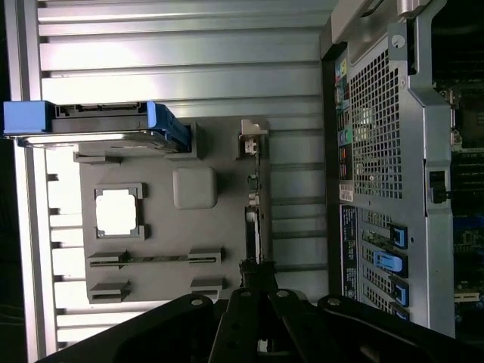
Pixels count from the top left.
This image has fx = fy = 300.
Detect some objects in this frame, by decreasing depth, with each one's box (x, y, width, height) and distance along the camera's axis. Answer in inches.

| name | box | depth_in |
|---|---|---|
| gray plastic board | [80, 119, 174, 182] | 13.5 |
| silver square processor chip | [96, 189, 41, 48] | 12.8 |

